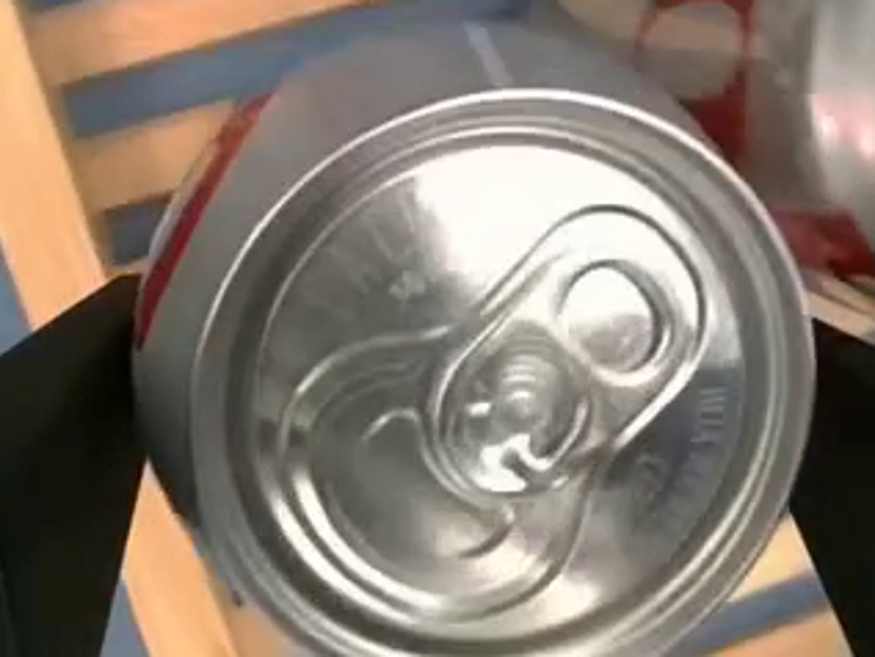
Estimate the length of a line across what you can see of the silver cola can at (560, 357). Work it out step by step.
Actual span ≈ 5.7 cm
Opposite edges: (139, 351), (810, 361)
Span in the image = √((810 - 139)² + (361 - 351)²) = 671 px
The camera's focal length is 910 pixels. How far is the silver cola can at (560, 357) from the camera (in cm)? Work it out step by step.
Distance = focal length × actual span / span in the image = 910 × 5.7 / 671 = 7.7 cm
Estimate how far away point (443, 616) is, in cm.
7.4
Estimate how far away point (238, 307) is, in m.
0.070
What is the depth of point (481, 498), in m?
0.074
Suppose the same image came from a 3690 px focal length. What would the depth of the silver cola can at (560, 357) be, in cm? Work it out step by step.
Distance = focal length × actual span / span in the image = 3690 × 5.7 / 671 = 31.3 cm
